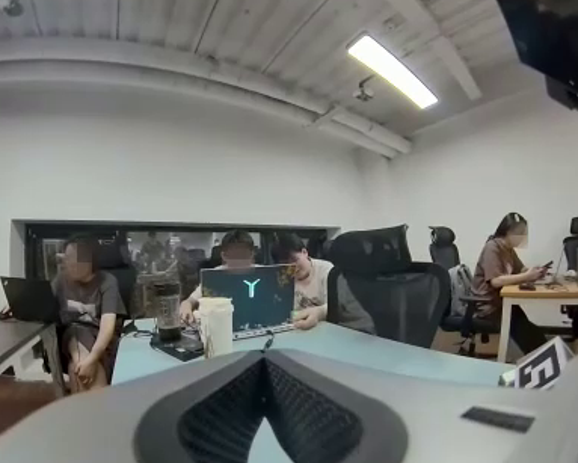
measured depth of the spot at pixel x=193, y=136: 1949 millimeters
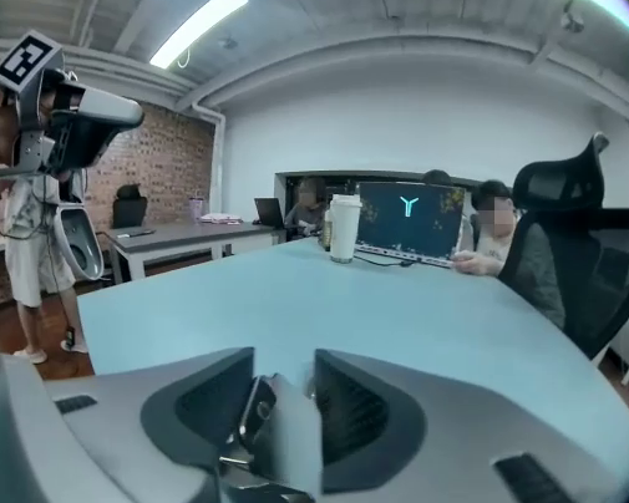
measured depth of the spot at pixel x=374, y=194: 633 millimeters
